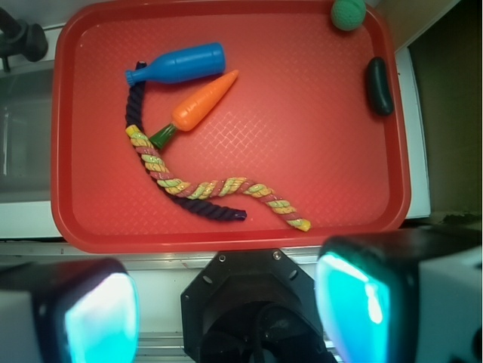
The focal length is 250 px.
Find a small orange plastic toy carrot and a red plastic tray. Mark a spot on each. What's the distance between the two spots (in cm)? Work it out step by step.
Small orange plastic toy carrot: pixel (201, 103), depth ≈ 26.8 cm
Red plastic tray: pixel (317, 189), depth ≈ 28.2 cm
Gap across the image ≈ 15.9 cm
Depth gap = 28.2 - 26.8 = 1.4 cm
Straight-line distance = sqrt(gap across the image^2 + depth gap^2) = sqrt(15.9^2 + 1.4^2) = 16.0 cm
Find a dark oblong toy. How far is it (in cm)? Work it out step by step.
Position in the image: (379, 86)
Edges: (366, 89), (388, 85)
Size in pixels = sqrt((388 - 366)^2 + (89 - 85)^2) = 22 px
Actual size ≈ 2.4 cm
Depth = focal length * actual size / size in pixels = 250 * 2.4 / 22 = 27.3 cm
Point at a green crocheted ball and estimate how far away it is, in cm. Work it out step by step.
Position in the image: (347, 13)
Edges: (330, 15), (364, 15)
Size in pixels = 364 - 330 = 34 px
Actual size ≈ 3.9 cm
Depth = focal length * actual size / size in pixels = 250 * 3.9 / 34 = 28.7 cm
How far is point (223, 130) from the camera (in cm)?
28.3
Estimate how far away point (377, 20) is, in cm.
27.9
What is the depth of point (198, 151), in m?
0.281
